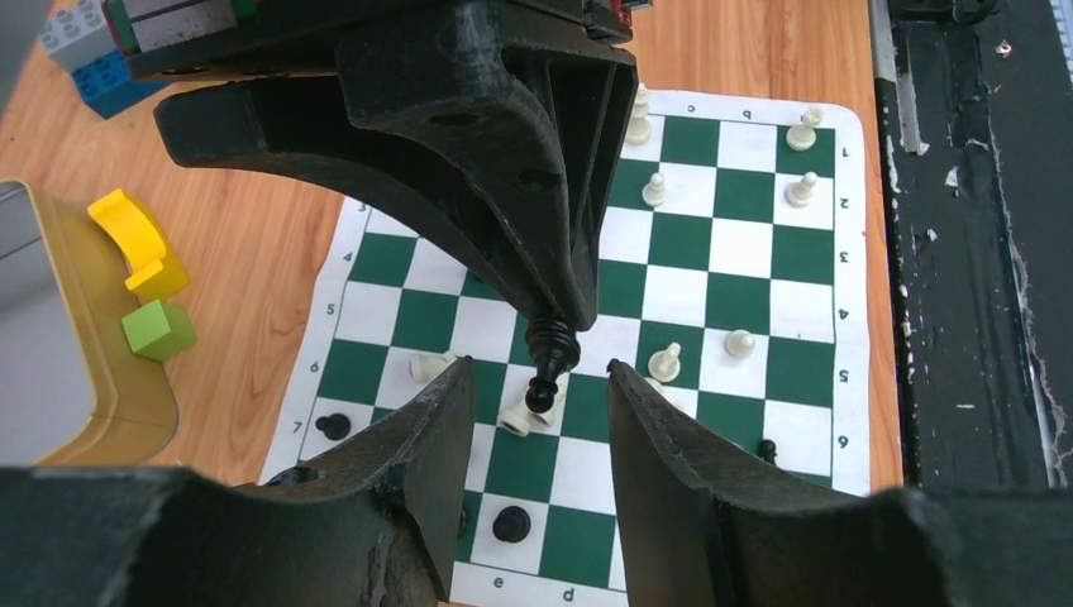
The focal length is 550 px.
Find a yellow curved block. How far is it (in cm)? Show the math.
Location: (158, 278)
Edges: (108, 196), (167, 297)
Apparent span = sqrt((167 - 108)^2 + (297 - 196)^2) = 117 px
Physical span ≈ 7.9 cm
Distance from the camera = focal length * physical span / apparent span = 550 * 7.9 / 117 = 37.1 cm
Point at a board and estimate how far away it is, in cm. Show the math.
Location: (724, 262)
Edges: (300, 352), (868, 345)
Apparent span = sqrt((868 - 300)^2 + (352 - 345)^2) = 568 px
Physical span ≈ 33.7 cm
Distance from the camera = focal length * physical span / apparent span = 550 * 33.7 / 568 = 32.6 cm
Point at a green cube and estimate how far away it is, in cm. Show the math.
Location: (158, 328)
Edges: (145, 304), (171, 355)
Apparent span = sqrt((171 - 145)^2 + (355 - 304)^2) = 57 px
Physical span ≈ 3.4 cm
Distance from the camera = focal length * physical span / apparent span = 550 * 3.4 / 57 = 32.8 cm
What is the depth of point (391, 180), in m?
0.109
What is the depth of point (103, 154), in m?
0.400
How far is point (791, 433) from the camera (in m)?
0.300
